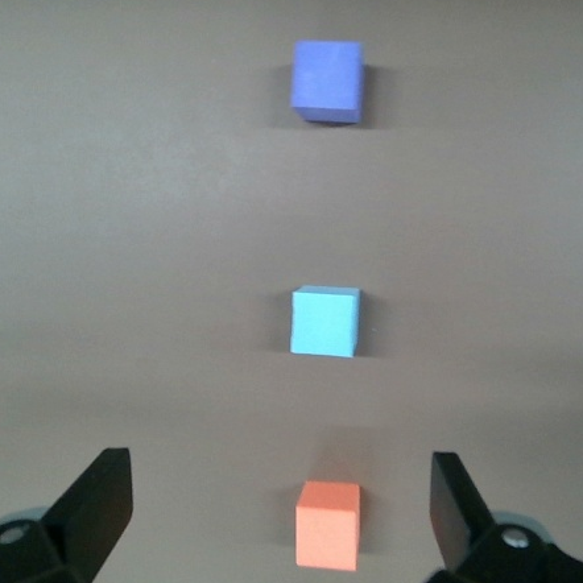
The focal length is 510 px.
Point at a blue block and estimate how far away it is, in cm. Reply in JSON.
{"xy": [326, 90], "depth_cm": 47.0}
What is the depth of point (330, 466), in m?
0.565
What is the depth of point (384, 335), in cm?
54.3
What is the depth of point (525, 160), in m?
0.507
